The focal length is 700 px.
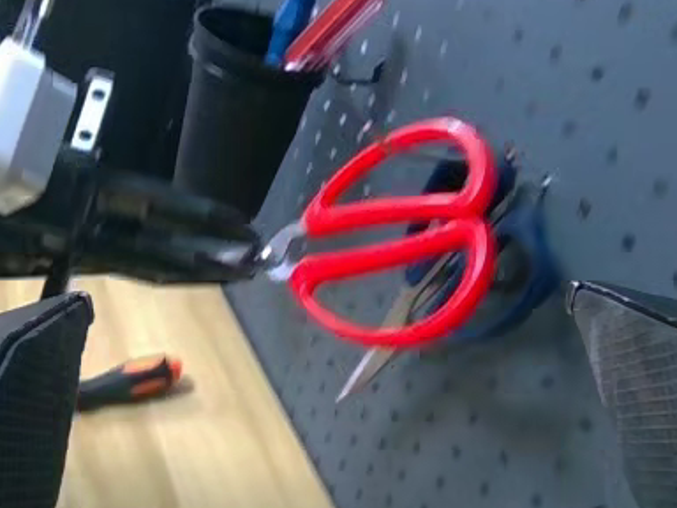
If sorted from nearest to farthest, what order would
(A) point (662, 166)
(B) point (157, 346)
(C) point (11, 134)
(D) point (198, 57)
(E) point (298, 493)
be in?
(C) point (11, 134) → (A) point (662, 166) → (D) point (198, 57) → (E) point (298, 493) → (B) point (157, 346)

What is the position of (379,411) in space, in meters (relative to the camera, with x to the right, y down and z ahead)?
(0.023, 0.093, 0.412)

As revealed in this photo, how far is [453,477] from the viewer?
35.6 centimetres

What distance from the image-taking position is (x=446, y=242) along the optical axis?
0.852ft

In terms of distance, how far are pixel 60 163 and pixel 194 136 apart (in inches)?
6.25

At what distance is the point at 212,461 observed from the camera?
46.5 cm

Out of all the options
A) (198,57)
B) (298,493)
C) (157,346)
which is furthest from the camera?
(157,346)

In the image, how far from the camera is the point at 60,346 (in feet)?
0.295

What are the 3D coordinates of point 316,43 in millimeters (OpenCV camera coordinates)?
(-13, -115, 379)

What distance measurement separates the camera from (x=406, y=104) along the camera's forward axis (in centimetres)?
37.8

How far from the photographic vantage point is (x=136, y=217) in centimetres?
27.1

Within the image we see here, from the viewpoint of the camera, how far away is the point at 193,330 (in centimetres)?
57.6

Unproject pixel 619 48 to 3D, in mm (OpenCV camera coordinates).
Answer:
(102, -75, 264)

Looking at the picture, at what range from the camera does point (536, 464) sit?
0.308m

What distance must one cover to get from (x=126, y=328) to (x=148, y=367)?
74mm

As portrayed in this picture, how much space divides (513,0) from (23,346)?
28.2cm

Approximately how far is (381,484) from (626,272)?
212 millimetres

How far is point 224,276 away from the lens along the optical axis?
0.286m

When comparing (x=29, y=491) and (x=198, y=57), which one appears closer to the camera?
(x=29, y=491)

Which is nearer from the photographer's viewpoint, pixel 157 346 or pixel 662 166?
pixel 662 166

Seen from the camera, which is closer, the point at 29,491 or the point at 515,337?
the point at 29,491

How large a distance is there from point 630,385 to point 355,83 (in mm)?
345

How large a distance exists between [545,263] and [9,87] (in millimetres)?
190
